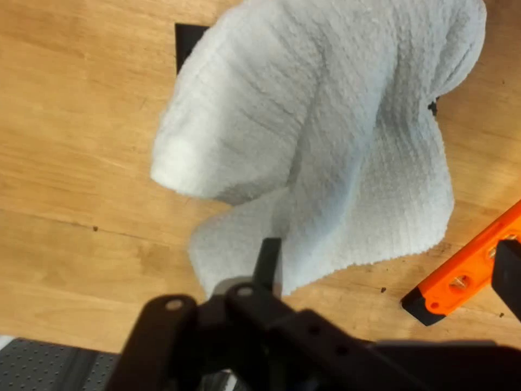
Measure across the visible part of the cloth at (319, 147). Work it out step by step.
Real size ~ 14.1 cm
Edges: (153, 147), (444, 147)
Size in pixels = 444 - 153 = 291 px
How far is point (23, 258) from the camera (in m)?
0.379
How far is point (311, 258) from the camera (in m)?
0.197
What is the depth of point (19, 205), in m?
0.357
